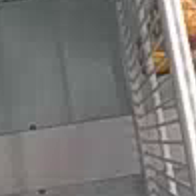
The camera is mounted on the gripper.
Q1. please estimate depth for pixel (81, 175)
A1. Around 61.1 centimeters

Q2. How far does pixel (116, 142) sit from pixel (31, 133)?
A2. Around 12.3 centimeters

Q3. How far does pixel (128, 0) sit from pixel (2, 101)?
A3. Around 23.6 centimeters

Q4. How long would a straight line from pixel (81, 175) to pixel (71, 114) be?
A4. Around 9.0 centimeters

Q5. How far away does pixel (71, 114) sit from the point where this was shot?
A5. Around 64.2 centimeters

